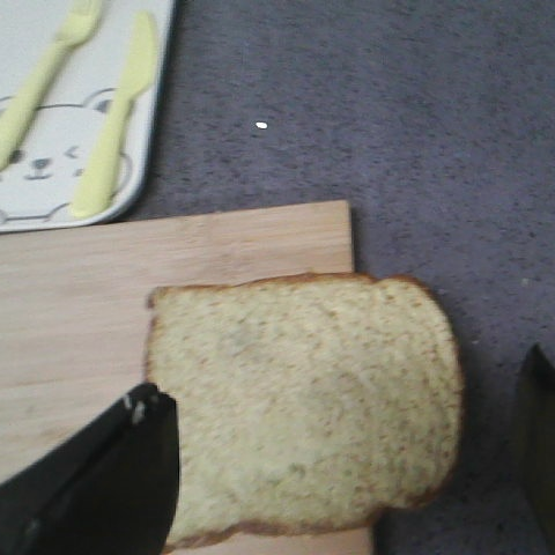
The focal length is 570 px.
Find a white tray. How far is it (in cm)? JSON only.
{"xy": [7, 34], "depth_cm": 41.9}
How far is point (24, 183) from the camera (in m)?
0.355
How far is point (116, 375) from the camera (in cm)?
28.2
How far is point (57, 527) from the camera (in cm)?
7.1
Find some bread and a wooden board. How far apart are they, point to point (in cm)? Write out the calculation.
Bread: pixel (316, 386), depth: about 26.1 cm
Wooden board: pixel (57, 312), depth: about 29.9 cm
Gap in the image plane: about 13.9 cm
Depth gap = 29.9 - 26.1 = 3.8 cm
Total distance = sqrt(gap in the image plane^2 + depth gap^2) = sqrt(13.9^2 + 3.8^2) = 14.4 cm
